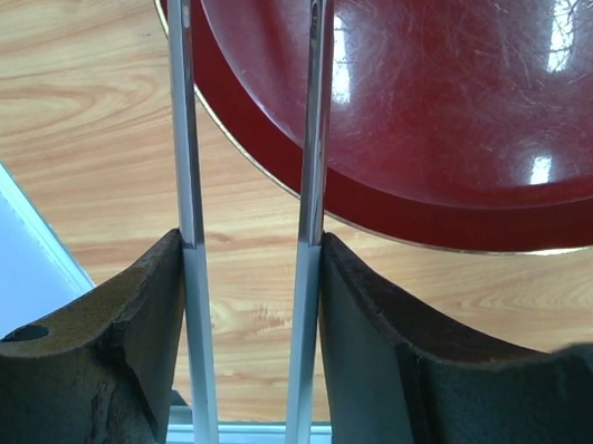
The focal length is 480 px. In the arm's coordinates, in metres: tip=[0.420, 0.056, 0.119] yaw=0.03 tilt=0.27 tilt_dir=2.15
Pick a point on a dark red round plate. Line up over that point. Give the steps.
Dark red round plate: pixel (525, 115)
Spot straight below the gripper: (284, 87)
Gap right in the image ≈ 0.112 m
Gap up in the image ≈ -0.004 m
Image right, in the arm's axes = (cos(yaw), sin(yaw)) = (cos(0.03), sin(0.03)) = (1.000, 0.030)
Image up, in the arm's axes = (-sin(yaw), cos(yaw)) = (-0.030, 1.000)
Move = gap right * image right + gap up * image up = 0.112 * (1.000, 0.030) + (-0.004) * (-0.030, 1.000) = (0.112, -0.001) m
Goal = tip + move = (0.420, 0.056) + (0.112, -0.001) = (0.532, 0.055) m
Length of the move = sqrt(0.112^2 + (-0.001)^2) = 0.112 m
Lined up already (within 0.02 m)? 0.112 >= 0.02, so no
